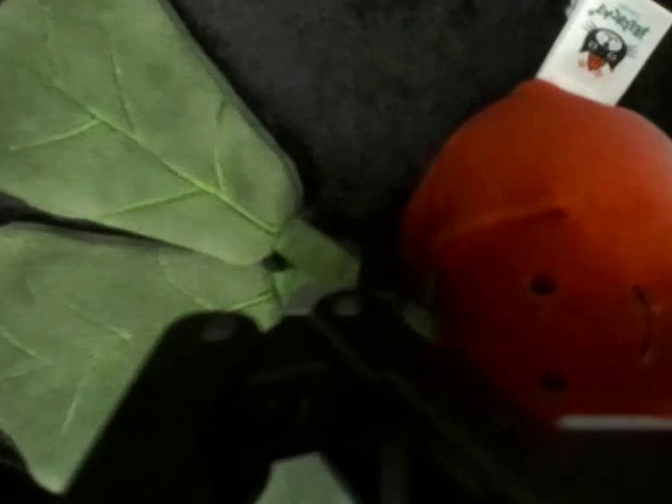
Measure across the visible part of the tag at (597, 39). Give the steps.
Real size ≈ 2.0 cm
Edge pixels: (567, 23), (643, 64)
Size in the image = √((643 − 567)² + (64 − 23)²) = 86 px
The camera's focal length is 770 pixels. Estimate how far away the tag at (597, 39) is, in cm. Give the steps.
Depth = focal length × real size / size in the image = 770 × 2.0 / 86 = 17.9 cm
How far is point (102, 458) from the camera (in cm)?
8.8
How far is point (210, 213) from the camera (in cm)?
16.9
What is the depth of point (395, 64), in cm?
18.0
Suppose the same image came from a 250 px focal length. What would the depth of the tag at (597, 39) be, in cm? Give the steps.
Depth = focal length × real size / size in the image = 250 × 2.0 / 86 = 5.8 cm
